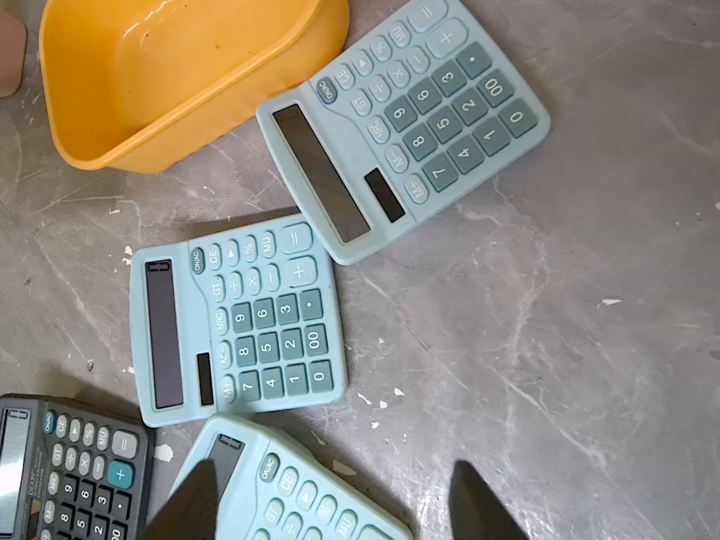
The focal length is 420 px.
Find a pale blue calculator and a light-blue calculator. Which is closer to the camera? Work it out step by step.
Pale blue calculator: at (236, 337), depth ≈ 29.9 cm
Light-blue calculator: at (420, 113), depth ≈ 26.4 cm
Comparison: 26.4 < 29.9
Closer to the camera: light-blue calculator
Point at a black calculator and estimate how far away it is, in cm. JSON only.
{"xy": [65, 465], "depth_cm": 34.9}
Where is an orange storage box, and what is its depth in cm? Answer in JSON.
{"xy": [195, 16], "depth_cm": 36.8}
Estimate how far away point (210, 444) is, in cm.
27.4
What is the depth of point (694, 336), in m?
0.216
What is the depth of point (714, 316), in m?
0.213
